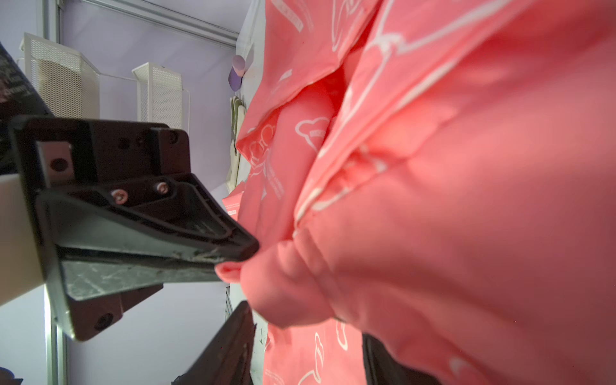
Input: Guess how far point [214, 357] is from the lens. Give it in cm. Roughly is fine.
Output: 6 cm
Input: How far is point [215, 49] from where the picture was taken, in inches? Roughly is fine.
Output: 25 in
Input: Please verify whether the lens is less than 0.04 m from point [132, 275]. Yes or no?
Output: no
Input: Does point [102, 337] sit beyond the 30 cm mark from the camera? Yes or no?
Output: yes
